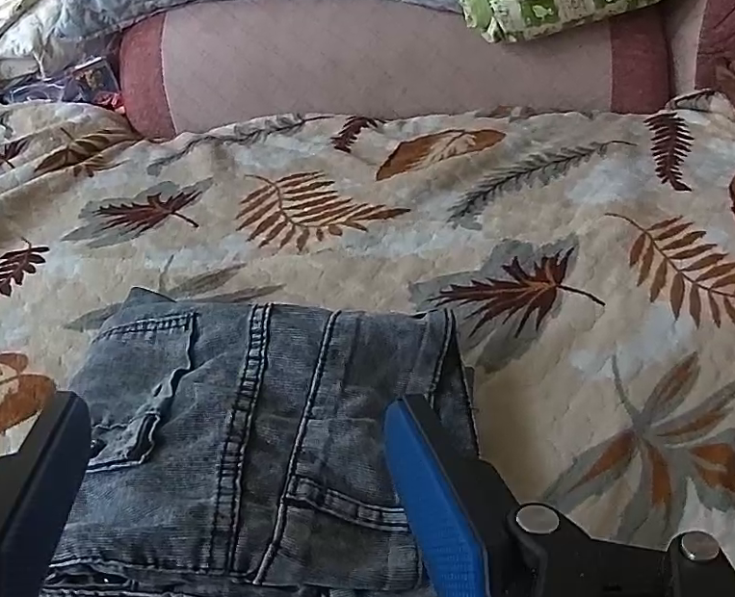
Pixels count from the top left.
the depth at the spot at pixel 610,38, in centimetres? 68.4 cm
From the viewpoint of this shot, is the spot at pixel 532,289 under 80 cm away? yes
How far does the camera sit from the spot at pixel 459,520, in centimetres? 9.2 cm
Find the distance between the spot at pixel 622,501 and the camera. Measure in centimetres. 28.8 cm
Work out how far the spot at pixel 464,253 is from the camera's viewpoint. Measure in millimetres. 487 mm
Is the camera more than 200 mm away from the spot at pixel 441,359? yes
